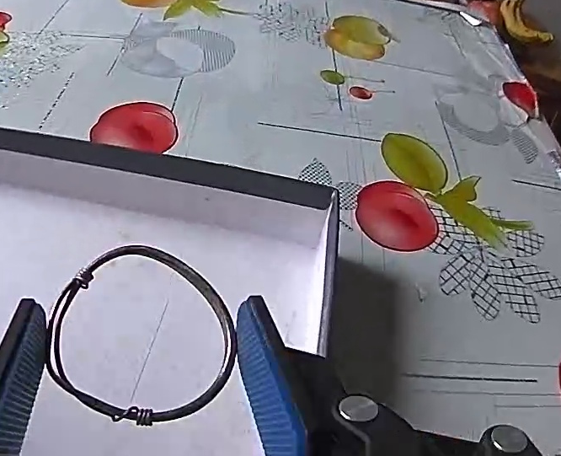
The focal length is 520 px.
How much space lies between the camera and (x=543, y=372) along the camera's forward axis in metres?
0.24

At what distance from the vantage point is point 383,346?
0.23m

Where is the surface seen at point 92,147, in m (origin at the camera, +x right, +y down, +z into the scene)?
(-0.089, -0.038, 0.235)

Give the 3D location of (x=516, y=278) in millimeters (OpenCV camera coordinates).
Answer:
(138, 30, 275)

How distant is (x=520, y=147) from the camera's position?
364mm

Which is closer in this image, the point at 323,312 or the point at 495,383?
the point at 323,312

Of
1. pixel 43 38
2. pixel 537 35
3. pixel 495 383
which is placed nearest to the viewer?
pixel 495 383

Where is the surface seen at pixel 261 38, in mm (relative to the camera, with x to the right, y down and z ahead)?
(-11, -154, 407)

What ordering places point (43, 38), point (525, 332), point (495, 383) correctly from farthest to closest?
point (43, 38) > point (525, 332) > point (495, 383)

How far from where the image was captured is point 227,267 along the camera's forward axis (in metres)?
0.25

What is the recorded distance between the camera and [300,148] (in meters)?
0.32

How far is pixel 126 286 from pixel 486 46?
42.6 cm

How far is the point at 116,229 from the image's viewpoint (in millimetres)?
248

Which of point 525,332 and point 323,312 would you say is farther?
point 525,332

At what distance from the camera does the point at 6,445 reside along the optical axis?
7.0 centimetres

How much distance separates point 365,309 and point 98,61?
0.860 ft

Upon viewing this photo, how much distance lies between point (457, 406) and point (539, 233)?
140 mm

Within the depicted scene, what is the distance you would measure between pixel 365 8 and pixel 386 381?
38.7 centimetres

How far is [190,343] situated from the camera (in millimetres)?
216

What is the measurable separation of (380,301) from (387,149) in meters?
0.12

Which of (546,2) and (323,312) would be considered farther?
(546,2)

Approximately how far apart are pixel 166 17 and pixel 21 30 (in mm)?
127

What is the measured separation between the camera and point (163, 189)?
24.6 centimetres
